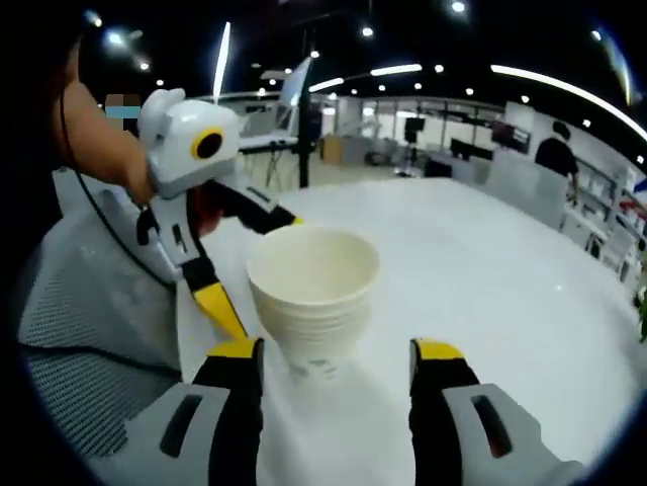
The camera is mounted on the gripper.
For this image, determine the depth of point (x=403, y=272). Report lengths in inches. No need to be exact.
about 12 inches
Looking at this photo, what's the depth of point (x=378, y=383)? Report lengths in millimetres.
about 153 millimetres
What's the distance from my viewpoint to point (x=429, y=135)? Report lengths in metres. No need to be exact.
about 5.02 metres
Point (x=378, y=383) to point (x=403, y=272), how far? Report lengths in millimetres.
about 171 millimetres
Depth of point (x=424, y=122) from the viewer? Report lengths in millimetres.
about 3773 millimetres
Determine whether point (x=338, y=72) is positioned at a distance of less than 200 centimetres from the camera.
nope
